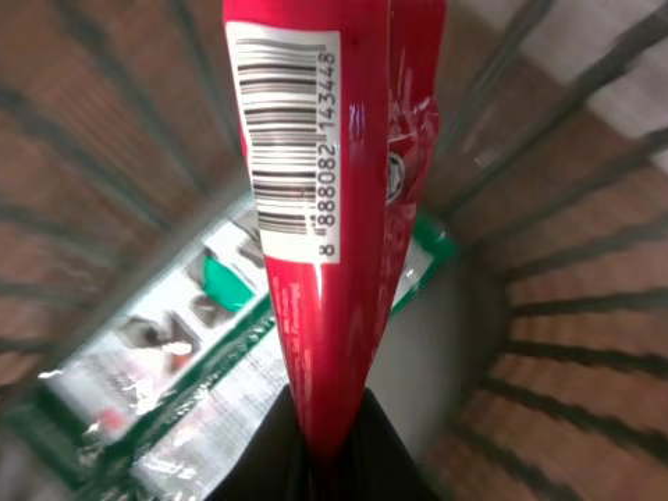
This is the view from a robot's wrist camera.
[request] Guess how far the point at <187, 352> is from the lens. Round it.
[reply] about 31 cm
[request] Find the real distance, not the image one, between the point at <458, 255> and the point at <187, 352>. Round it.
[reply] about 20 cm
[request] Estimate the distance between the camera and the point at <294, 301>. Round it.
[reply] about 7 cm
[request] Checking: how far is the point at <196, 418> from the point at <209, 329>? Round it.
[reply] about 6 cm
